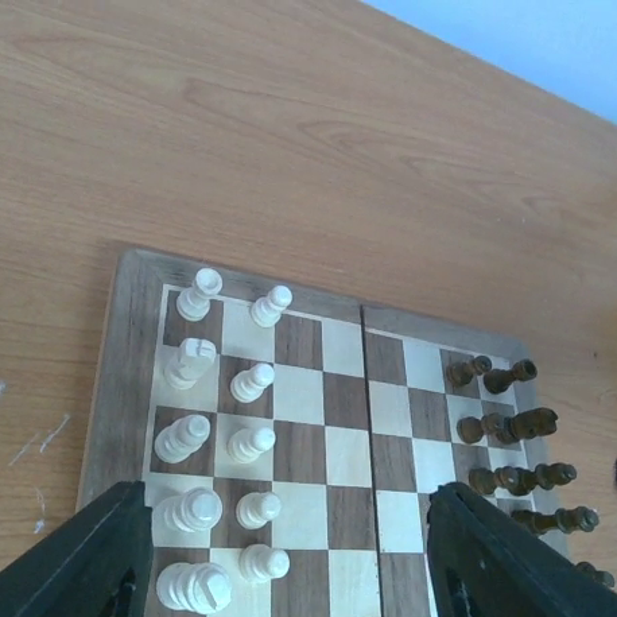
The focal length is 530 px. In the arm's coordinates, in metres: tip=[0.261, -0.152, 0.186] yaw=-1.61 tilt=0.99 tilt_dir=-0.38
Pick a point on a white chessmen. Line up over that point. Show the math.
White chessmen: at (194, 302)
Going straight down, the gripper lands at: (113, 563)
Offset right in the picture ≈ 0.014 m
Offset up in the picture ≈ 0.118 m
Picture right, in the arm's axes = (cos(yaw), sin(yaw)) = (cos(-1.61), sin(-1.61)) = (-0.039, -0.999)
Picture up, in the arm's axes = (-sin(yaw), cos(yaw)) = (0.999, -0.039)
Move = offset right × picture right + offset up × picture up = 0.014 × (-0.039, -0.999) + 0.118 × (0.999, -0.039) = (0.117, -0.019) m
Target = tip + move = (0.261, -0.152) + (0.117, -0.019) = (0.378, -0.171) m
Length of the move = √(0.117² + (-0.019)²) = 0.119 m
Lined up already (within 0.02 m)? 0.119 ≥ 0.02, so no
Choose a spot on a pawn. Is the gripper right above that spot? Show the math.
Pawn: at (263, 562)
Going straight down, the gripper lands at: (113, 563)
Offset right in the picture ≈ 0.052 m
Offset up in the picture ≈ 0.000 m
Picture right, in the arm's axes = (cos(yaw), sin(yaw)) = (cos(-1.61), sin(-1.61)) = (-0.039, -0.999)
Picture up, in the arm's axes = (-sin(yaw), cos(yaw)) = (0.999, -0.039)
Move = offset right × picture right + offset up × picture up = 0.052 × (-0.039, -0.999) + 0.000 × (0.999, -0.039) = (-0.002, -0.052) m
Target = tip + move = (0.261, -0.152) + (-0.002, -0.052) = (0.259, -0.204) m
Length of the move = √((-0.002)² + (-0.052)²) = 0.052 m
Lined up (within 0.02 m)? 0.052 ≥ 0.02, so no
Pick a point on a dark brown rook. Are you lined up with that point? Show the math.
Dark brown rook: at (496, 380)
Going straight down, the gripper lands at: (113, 563)
Offset right in the picture ≈ 0.219 m
Offset up in the picture ≈ 0.113 m
Picture right, in the arm's axes = (cos(yaw), sin(yaw)) = (cos(-1.61), sin(-1.61)) = (-0.039, -0.999)
Picture up, in the arm's axes = (-sin(yaw), cos(yaw)) = (0.999, -0.039)
Move = offset right × picture right + offset up × picture up = 0.219 × (-0.039, -0.999) + 0.113 × (0.999, -0.039) = (0.104, -0.223) m
Target = tip + move = (0.261, -0.152) + (0.104, -0.223) = (0.365, -0.375) m
Length of the move = √(0.104² + (-0.223)²) = 0.246 m
Lined up (within 0.02 m)? 0.246 ≥ 0.02, so no
